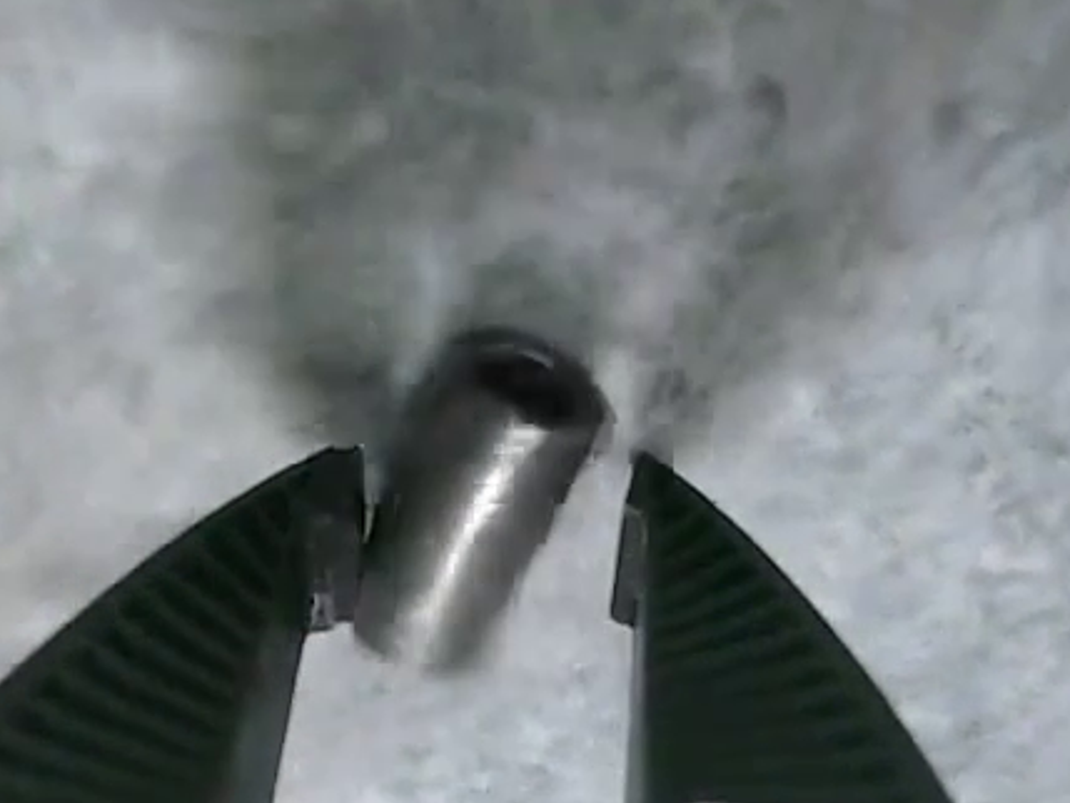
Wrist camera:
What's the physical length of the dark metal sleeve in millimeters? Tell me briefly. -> Roughly 38 mm.
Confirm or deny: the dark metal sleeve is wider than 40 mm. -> nope
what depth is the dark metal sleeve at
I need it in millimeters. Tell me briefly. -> About 112 mm.
